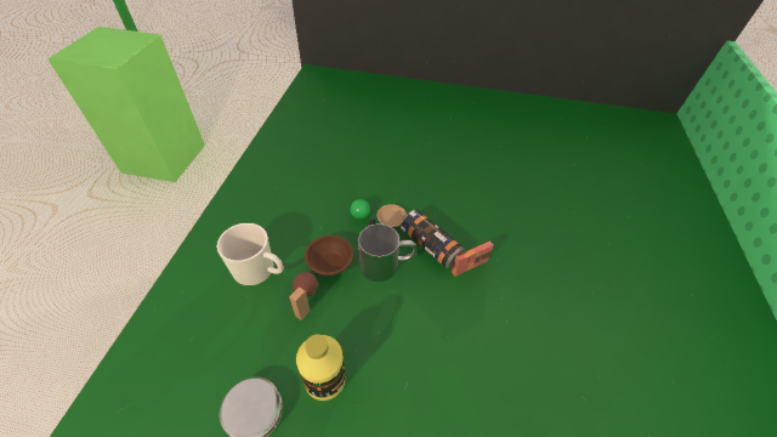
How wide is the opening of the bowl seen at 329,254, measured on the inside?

3.3 inches

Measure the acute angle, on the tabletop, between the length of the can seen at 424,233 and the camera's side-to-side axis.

48 deg

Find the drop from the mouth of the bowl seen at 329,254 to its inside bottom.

1.1 inches

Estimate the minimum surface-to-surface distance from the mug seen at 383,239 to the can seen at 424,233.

1.1 inches

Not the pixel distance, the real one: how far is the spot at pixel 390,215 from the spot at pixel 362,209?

2.8 inches

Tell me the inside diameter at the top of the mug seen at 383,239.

2.8 inches

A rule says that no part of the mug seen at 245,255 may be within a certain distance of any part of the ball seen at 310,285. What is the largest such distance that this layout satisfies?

1.1 inches

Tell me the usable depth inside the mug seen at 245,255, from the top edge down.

3.1 inches

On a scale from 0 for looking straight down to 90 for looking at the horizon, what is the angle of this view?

41 deg

